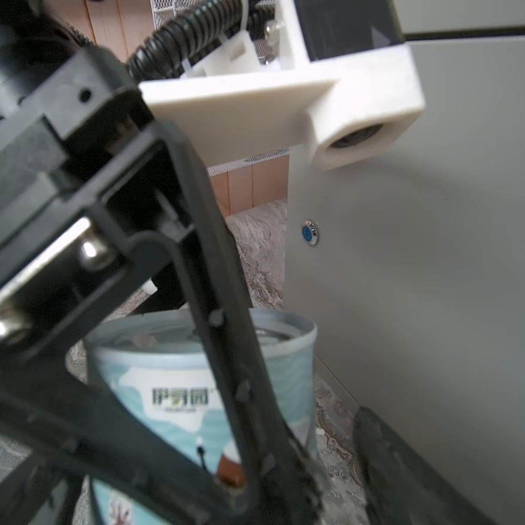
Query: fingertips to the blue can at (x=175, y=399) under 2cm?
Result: nope
